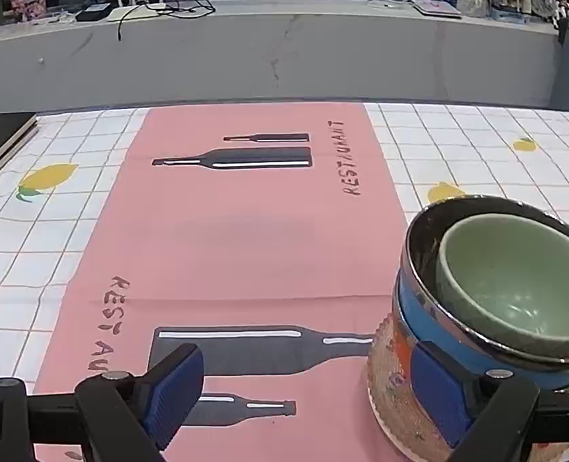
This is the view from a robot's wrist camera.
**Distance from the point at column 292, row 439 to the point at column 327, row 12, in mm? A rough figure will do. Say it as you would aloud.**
one thousand four hundred seventy-two millimetres

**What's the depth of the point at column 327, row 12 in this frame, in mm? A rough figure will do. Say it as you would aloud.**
one thousand four hundred ninety-five millimetres

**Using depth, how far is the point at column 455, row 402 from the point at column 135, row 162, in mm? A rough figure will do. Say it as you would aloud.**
four hundred ninety-two millimetres

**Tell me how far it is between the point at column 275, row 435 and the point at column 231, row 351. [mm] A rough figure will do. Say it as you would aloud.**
seventy-three millimetres

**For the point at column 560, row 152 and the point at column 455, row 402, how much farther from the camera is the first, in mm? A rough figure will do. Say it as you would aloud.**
four hundred fifty-nine millimetres

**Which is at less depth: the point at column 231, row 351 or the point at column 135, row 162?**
the point at column 231, row 351

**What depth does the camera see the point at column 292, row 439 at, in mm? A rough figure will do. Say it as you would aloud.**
two hundred eighty millimetres

